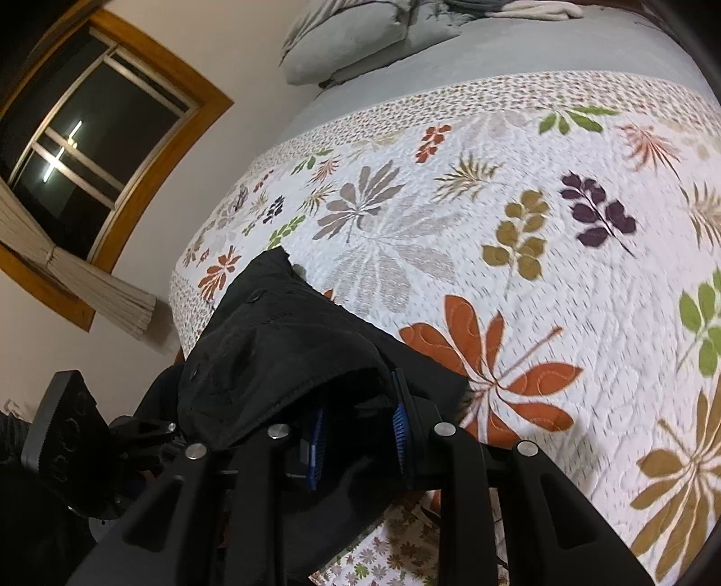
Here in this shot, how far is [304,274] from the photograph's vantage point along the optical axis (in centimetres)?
38.3

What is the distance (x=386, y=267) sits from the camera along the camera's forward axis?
28.5 centimetres

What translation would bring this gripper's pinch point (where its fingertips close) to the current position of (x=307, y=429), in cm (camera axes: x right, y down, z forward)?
(-1.8, 0.3, -4.7)

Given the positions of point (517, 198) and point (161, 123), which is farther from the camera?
point (161, 123)

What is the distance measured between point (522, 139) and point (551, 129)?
44 mm

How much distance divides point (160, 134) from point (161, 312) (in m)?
1.139

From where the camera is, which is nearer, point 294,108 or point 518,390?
point 518,390

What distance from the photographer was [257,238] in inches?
22.41

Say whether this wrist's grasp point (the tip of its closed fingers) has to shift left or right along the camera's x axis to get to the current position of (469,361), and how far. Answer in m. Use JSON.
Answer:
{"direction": "right", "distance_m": 0.076}

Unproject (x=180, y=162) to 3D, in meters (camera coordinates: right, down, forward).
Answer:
(-1.084, -0.874, 1.242)

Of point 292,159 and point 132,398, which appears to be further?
point 132,398

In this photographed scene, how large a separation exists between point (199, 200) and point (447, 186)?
5.363 ft

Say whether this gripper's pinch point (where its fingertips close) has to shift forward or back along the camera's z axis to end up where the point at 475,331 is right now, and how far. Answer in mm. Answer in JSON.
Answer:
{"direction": "forward", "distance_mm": 64}

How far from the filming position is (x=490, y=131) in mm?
286

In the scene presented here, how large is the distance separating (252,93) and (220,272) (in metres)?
1.622

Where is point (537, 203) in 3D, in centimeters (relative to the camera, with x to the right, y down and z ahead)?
(15.9, -9.4, 19.9)

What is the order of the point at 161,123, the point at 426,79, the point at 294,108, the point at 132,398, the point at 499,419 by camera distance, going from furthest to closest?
the point at 294,108 > the point at 132,398 > the point at 161,123 > the point at 426,79 > the point at 499,419

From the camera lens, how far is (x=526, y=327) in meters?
0.167

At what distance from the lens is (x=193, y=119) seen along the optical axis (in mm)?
1202

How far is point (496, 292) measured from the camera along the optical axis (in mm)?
194

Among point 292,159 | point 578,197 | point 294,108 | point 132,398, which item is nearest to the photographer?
point 578,197

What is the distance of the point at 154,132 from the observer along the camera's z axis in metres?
1.092

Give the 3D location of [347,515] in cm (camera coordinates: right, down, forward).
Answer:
(-0.8, 12.7, 13.5)

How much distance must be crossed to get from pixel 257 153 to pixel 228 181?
11.09 inches

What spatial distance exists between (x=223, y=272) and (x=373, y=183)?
405 millimetres

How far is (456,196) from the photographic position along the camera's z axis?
26.8 cm

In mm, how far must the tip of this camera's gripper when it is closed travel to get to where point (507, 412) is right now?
100
